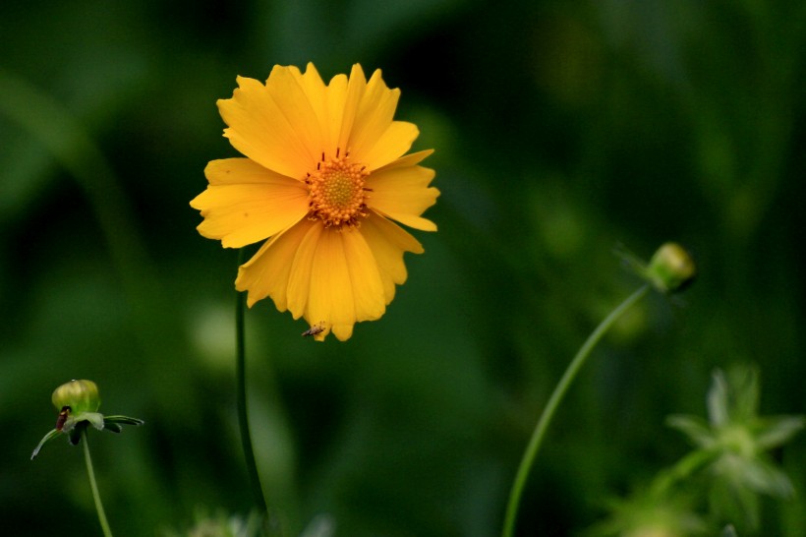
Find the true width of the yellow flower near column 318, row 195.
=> about 1.7 in
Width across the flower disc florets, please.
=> about 0.4 in
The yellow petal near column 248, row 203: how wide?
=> about 0.6 in
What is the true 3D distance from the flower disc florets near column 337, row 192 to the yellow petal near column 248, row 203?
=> about 0.7 in
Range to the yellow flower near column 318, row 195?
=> about 10.7 in
